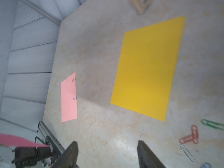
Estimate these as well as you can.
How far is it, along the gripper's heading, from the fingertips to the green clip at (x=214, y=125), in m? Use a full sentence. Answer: In the pointing direction, the distance still to close between the jaws and the green clip at (x=214, y=125) is 0.05 m.
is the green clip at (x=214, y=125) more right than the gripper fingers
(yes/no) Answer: yes
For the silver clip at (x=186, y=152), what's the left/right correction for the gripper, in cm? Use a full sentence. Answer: Compared with the fingertips, the silver clip at (x=186, y=152) sits off to the side by 14 cm to the right.
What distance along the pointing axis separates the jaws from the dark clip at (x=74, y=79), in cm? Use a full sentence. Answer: In the gripper's forward direction, the gap from the tips to the dark clip at (x=74, y=79) measures 36 cm.
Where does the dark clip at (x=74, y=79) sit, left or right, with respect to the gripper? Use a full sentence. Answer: For alignment with the dark clip at (x=74, y=79), the direction of travel is left.
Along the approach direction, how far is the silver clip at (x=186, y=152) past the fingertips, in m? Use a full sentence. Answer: To be level with the silver clip at (x=186, y=152), the gripper must still advance 0.04 m.
